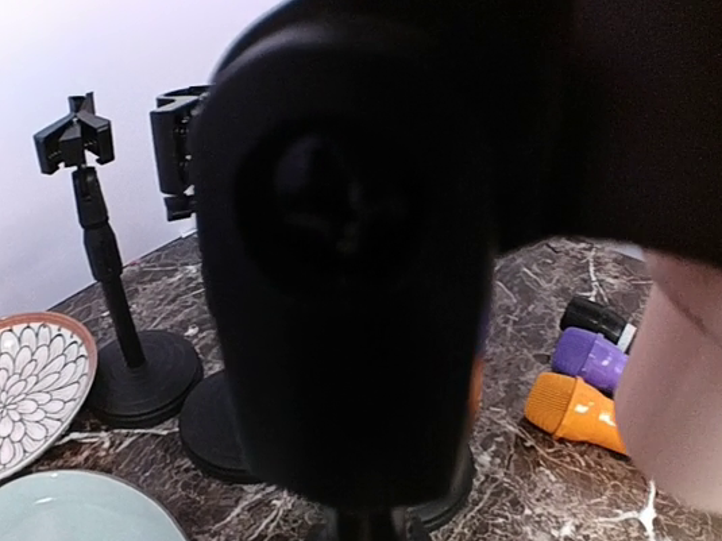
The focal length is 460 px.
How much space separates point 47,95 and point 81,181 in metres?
0.249

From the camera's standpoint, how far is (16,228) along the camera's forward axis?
1.343 ft

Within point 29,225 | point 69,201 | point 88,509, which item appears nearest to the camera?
point 88,509

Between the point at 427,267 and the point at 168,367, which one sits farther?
the point at 168,367

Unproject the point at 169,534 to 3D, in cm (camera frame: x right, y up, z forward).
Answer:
(-11.3, -15.5, 22.6)

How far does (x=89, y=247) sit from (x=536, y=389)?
0.336 m

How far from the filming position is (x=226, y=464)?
281 mm

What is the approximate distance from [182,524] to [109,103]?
1.495 feet

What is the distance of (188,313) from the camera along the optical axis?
17.57 inches

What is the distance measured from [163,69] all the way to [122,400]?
40.7 cm

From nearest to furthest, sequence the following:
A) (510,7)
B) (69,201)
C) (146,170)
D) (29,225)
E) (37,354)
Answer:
1. (510,7)
2. (37,354)
3. (29,225)
4. (69,201)
5. (146,170)

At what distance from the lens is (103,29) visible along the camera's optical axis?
42.1cm

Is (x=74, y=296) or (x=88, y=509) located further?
(x=74, y=296)

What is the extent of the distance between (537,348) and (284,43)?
1.398ft

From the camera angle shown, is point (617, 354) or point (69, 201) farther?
point (69, 201)

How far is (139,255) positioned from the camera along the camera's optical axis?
1.862ft

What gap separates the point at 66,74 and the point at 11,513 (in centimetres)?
43.0

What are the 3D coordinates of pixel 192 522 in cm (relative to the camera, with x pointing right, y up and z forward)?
(-10.9, -16.2, 25.5)

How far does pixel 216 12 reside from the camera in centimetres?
54.5

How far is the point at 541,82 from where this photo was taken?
1.40 inches

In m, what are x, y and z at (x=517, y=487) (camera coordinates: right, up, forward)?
(0.109, -0.149, 0.284)

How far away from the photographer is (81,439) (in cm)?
30.0

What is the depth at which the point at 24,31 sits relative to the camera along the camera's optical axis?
345 mm
